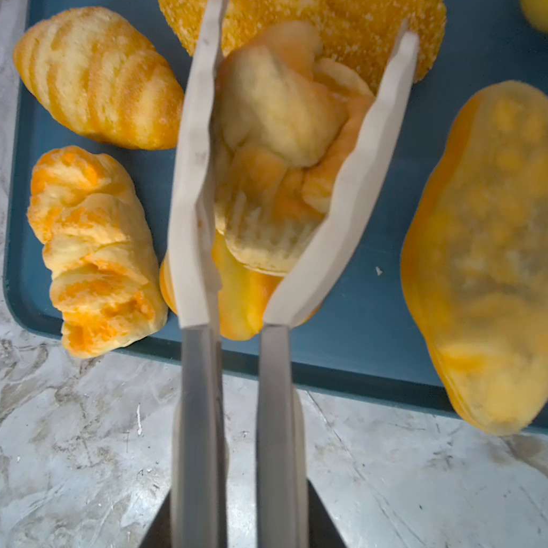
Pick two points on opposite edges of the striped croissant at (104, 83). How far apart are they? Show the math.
Actual span ≈ 6.7 cm
Edge pixels: (64, 125), (148, 40)
Span in the image = sqrt((148 - 64)^2 + (125 - 40)^2) = 120 px
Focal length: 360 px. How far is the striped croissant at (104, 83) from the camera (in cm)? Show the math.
Distance = focal length * actual span / span in the image = 360 * 6.7 / 120 = 20.1 cm
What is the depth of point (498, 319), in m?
0.142
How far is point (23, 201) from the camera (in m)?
0.264
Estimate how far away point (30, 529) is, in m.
0.266
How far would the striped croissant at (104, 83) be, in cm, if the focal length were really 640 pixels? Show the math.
Distance = focal length * actual span / span in the image = 640 * 6.7 / 120 = 35.7 cm
